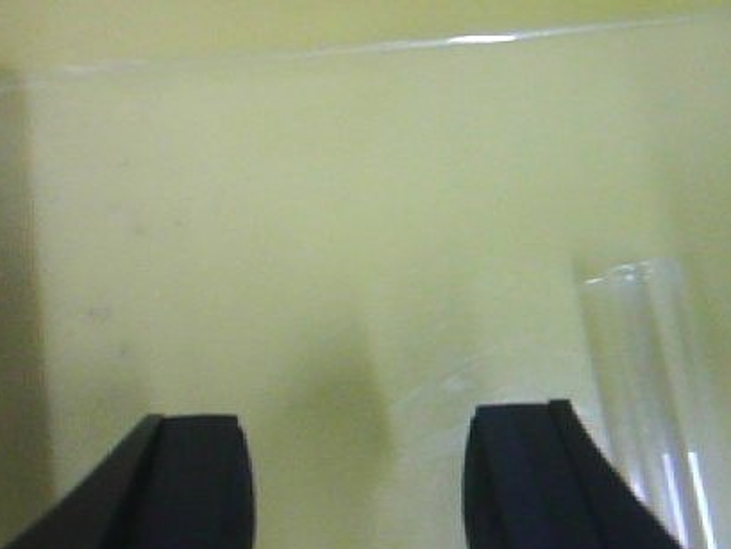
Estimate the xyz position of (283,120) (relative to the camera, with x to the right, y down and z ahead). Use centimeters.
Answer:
(-1.8, -3.4, 19.3)

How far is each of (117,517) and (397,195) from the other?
0.120 m

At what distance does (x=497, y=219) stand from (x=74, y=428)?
10.0cm

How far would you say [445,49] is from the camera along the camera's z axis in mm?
200

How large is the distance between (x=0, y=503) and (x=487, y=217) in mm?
116

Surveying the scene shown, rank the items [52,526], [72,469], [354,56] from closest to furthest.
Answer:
[52,526], [72,469], [354,56]

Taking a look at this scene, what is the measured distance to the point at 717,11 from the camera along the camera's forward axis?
0.209 m

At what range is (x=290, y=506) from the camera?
0.591ft

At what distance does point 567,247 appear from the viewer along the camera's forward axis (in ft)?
0.639

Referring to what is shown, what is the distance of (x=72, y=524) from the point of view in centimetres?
8.3

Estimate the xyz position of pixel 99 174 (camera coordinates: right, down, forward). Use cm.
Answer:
(-5.7, -2.2, 18.7)

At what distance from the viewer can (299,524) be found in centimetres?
18.0

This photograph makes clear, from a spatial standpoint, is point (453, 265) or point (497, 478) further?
point (453, 265)

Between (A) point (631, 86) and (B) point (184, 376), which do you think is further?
(A) point (631, 86)

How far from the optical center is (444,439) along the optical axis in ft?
0.608

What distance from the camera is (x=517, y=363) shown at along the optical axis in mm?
189

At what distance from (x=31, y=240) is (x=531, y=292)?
108 mm

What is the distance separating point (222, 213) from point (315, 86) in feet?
0.117

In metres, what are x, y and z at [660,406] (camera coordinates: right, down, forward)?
(0.064, 0.029, 0.191)

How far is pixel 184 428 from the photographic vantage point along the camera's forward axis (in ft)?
0.337

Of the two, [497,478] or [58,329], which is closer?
[497,478]

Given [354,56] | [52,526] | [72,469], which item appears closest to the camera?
[52,526]

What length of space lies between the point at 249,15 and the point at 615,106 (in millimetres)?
86
